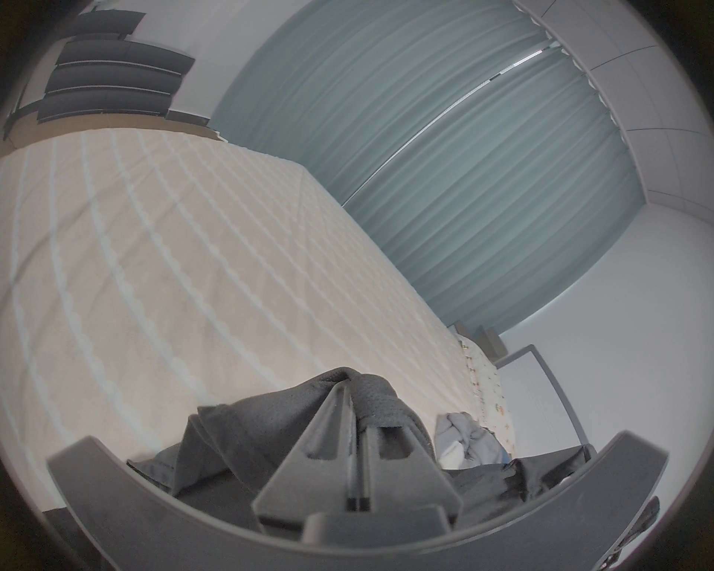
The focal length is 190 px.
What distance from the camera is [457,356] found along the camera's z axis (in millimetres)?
952

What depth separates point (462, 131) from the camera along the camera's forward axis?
0.945 meters

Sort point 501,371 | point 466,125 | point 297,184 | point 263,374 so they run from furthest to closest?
point 501,371 > point 466,125 > point 297,184 > point 263,374

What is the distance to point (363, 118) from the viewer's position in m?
1.050

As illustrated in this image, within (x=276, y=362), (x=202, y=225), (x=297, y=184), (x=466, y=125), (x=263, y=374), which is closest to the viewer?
(x=263, y=374)

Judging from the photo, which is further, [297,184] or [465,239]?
[465,239]

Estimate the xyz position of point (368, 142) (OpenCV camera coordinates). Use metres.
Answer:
(0.081, -0.951, 1.115)

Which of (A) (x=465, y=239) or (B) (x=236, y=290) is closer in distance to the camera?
(B) (x=236, y=290)

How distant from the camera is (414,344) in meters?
0.637

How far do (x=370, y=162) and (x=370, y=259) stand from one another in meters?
0.796

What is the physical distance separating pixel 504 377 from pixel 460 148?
160.7 centimetres

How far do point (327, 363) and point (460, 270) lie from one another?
1.328 m

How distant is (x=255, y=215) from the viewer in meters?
0.413

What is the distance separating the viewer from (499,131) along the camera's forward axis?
0.871 metres

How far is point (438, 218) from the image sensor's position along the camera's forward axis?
1223 millimetres

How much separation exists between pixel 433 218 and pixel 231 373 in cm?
135.9

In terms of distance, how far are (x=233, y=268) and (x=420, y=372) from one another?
0.556 metres

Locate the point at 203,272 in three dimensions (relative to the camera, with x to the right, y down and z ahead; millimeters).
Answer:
(-227, -18, 240)

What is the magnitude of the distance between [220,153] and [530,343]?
6.774 feet

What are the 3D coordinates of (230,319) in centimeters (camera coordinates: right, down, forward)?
(-17.5, 4.8, 23.6)

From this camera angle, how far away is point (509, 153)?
0.915m

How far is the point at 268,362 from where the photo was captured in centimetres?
24.0
